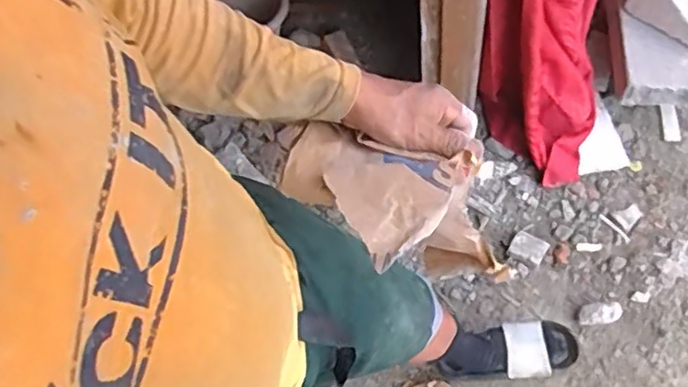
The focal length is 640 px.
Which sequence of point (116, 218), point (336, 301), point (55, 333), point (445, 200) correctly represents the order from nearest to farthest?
point (55, 333) → point (116, 218) → point (445, 200) → point (336, 301)

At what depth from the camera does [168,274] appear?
1.055 ft

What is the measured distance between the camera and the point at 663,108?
137.8 centimetres

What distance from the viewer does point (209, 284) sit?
0.35 metres

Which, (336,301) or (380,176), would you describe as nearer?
(380,176)

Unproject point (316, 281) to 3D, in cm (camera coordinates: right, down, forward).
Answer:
(-2.6, 8.4, 61.1)

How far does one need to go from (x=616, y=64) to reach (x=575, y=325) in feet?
1.89

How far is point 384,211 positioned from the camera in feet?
1.59

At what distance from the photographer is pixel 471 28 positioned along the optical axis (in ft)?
3.52

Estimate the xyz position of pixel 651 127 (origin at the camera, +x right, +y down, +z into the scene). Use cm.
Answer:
(69.5, -15.1, 138.4)

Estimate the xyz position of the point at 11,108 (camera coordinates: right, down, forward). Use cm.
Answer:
(-11.2, -2.9, 22.8)

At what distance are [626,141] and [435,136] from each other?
3.346ft

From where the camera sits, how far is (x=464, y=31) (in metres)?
1.08

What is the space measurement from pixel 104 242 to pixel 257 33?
0.26 metres

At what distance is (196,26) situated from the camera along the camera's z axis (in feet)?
1.51

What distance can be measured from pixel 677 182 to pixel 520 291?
1.439 feet

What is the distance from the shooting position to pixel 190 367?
33.8 cm

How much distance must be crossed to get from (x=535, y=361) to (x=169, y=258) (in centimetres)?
94.2

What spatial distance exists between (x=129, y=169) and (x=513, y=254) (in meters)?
1.13

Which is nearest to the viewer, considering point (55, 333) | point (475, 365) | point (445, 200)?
point (55, 333)

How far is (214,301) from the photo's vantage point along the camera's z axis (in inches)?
13.84

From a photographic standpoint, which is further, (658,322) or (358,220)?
(658,322)

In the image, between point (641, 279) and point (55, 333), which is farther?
point (641, 279)
